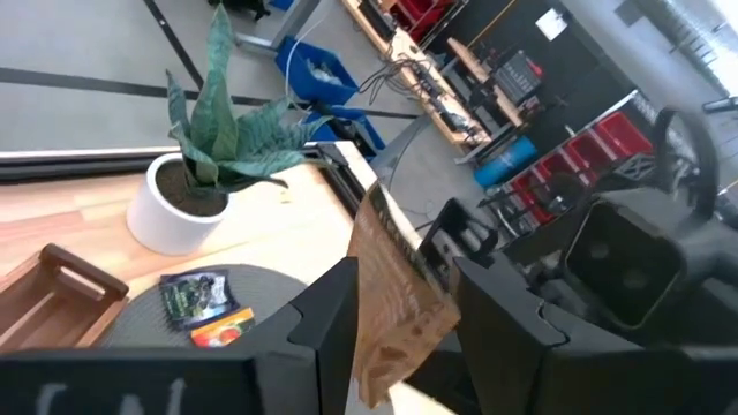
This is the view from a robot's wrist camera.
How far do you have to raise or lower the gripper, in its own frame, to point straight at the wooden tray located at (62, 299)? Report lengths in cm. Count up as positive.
-13
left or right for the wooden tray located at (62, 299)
left
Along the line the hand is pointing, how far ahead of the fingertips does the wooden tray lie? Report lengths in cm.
18
